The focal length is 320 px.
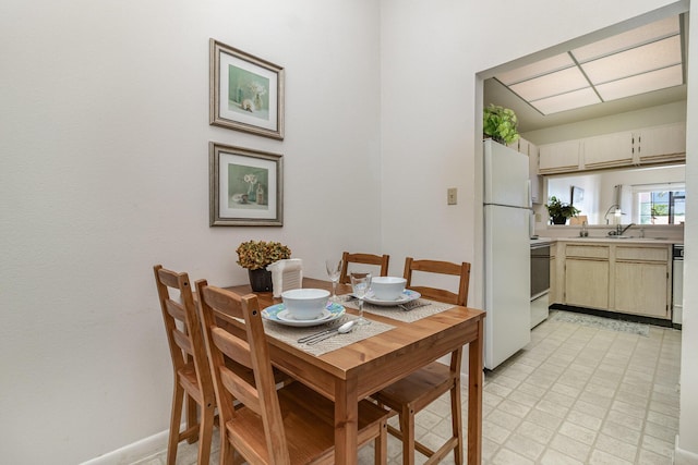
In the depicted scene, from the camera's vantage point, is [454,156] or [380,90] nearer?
[454,156]

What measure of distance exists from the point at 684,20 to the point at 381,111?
197cm

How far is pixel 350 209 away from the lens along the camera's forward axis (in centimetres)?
239

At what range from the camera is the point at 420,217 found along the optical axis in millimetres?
2402

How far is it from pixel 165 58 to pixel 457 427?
7.07ft

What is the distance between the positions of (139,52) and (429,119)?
1759mm

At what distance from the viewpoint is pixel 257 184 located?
73.2 inches

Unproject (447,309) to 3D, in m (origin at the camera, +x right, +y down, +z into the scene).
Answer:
(0.39, 0.31, 1.28)

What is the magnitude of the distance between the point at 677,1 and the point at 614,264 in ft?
9.53

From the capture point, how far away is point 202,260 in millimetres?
1657

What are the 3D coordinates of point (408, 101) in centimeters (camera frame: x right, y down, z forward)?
(45, -100, 246)

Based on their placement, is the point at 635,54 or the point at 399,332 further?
the point at 635,54

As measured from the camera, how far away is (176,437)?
136cm

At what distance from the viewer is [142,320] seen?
1.48m

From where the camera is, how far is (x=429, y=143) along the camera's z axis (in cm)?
234

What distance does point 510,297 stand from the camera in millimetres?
2426

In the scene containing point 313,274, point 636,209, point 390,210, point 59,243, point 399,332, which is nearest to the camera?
point 399,332

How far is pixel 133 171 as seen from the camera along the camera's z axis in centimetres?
145

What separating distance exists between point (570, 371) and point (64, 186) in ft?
10.4

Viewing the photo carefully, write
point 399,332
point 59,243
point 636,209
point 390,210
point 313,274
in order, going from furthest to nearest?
point 636,209, point 390,210, point 313,274, point 59,243, point 399,332

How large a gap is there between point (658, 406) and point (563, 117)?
3.27m

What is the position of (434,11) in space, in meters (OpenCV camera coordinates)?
(0.61, -1.58, 2.31)

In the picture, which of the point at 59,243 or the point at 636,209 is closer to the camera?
the point at 59,243
